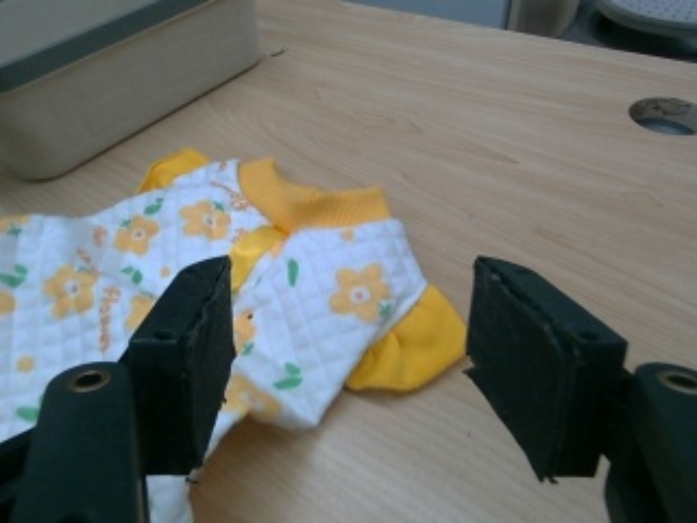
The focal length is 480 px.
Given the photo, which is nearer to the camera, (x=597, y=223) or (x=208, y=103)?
(x=597, y=223)

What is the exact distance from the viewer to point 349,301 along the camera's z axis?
0.219m

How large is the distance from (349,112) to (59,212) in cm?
22.7

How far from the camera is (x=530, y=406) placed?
0.081 metres

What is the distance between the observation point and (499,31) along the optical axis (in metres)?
0.458

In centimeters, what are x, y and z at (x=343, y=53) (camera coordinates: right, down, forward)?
(-0.6, -19.8, 45.1)

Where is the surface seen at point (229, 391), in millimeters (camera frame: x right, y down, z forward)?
(-48, 52, 187)

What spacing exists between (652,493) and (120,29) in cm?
38.0

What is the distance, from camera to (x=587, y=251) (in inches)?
10.34

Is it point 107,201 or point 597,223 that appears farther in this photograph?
point 107,201

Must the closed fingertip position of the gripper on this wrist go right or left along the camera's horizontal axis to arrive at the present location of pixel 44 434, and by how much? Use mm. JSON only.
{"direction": "left", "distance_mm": 36}

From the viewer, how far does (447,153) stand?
0.330 meters

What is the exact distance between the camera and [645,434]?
0.064m

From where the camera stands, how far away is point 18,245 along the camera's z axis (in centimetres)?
22.3

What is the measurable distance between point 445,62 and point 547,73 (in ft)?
0.276

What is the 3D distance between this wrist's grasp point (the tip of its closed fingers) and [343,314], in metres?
0.105

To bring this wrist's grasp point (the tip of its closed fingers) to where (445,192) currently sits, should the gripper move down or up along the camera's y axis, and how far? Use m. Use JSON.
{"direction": "up", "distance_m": 0.049}

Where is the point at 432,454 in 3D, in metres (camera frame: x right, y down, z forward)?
(0.033, 0.077, 0.193)

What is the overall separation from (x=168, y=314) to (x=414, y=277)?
17.1cm

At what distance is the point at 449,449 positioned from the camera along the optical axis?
0.194 m

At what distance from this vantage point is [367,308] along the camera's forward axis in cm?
21.8

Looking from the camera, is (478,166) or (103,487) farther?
(478,166)

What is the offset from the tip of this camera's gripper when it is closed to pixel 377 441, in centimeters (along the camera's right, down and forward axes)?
(1.2, 6.8, 8.5)

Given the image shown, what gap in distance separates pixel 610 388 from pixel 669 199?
266 millimetres

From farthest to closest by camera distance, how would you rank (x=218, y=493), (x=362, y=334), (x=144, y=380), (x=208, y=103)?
(x=208, y=103)
(x=362, y=334)
(x=218, y=493)
(x=144, y=380)

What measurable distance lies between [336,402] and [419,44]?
1.207ft

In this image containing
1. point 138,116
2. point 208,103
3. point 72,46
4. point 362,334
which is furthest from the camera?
point 208,103
